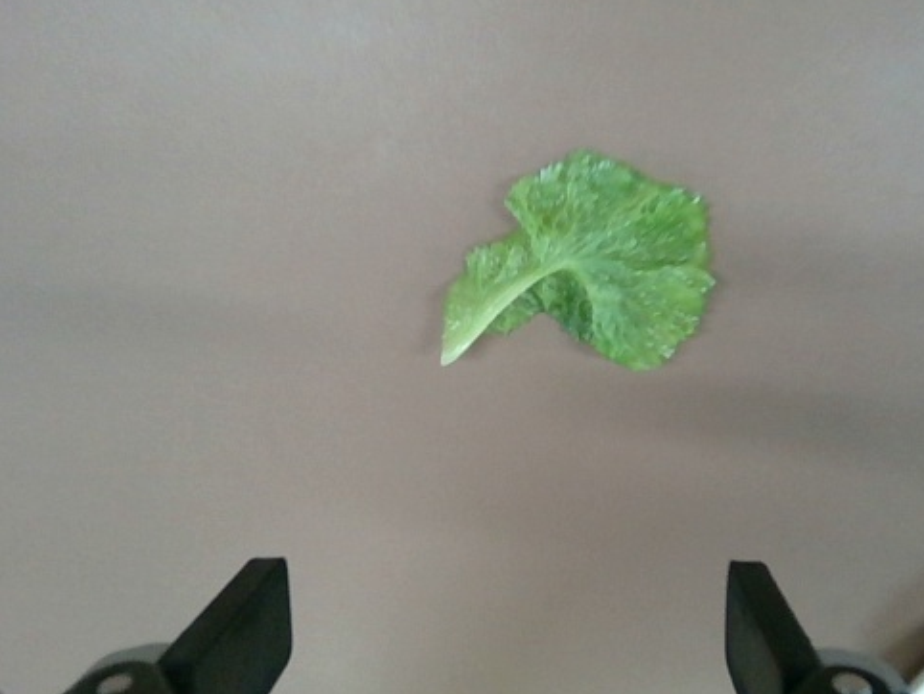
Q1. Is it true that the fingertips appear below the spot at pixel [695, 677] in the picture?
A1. no

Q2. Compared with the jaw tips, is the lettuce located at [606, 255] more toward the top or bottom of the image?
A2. top

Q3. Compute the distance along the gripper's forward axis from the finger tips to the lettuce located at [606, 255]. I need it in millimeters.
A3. 278 mm

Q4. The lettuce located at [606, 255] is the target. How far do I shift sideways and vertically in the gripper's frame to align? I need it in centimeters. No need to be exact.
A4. 4 cm right, 8 cm up

